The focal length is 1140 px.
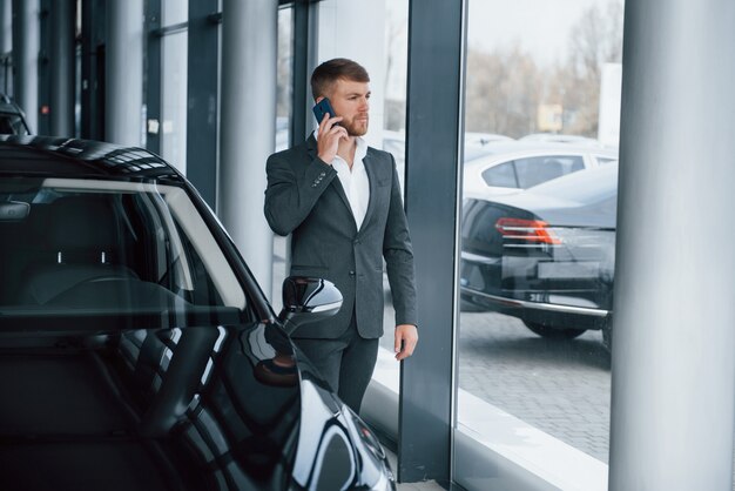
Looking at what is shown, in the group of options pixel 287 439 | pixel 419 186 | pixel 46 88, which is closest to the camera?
pixel 287 439

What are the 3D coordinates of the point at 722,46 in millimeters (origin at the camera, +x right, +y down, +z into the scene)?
(905, -507, 2914)

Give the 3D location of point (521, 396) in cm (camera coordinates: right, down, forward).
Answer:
(63, 61, 466)

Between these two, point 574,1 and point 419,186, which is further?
point 419,186

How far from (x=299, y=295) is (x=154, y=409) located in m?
0.80

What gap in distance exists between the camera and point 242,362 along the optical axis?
2799 millimetres

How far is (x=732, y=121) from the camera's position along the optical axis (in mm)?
2936

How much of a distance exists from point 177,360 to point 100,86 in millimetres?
12195

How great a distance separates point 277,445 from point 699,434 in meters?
1.23

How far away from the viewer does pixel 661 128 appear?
116 inches

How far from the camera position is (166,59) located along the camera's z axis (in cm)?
1162

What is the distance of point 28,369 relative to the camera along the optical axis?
2680 millimetres

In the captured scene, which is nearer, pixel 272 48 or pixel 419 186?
pixel 419 186

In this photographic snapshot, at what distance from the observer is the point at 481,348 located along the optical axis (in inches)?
195

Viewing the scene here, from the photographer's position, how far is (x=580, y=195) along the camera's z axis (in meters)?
4.05

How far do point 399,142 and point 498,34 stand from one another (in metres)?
1.47

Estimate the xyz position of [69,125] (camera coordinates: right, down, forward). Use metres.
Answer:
(-4.05, -1.64, 15.55)

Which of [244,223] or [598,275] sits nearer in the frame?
[598,275]

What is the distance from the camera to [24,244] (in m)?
3.21

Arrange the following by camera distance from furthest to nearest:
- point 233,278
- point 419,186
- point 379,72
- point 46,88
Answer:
point 46,88 → point 379,72 → point 419,186 → point 233,278

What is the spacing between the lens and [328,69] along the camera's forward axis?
355cm

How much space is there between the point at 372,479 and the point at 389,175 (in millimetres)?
1469

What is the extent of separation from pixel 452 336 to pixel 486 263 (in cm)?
36
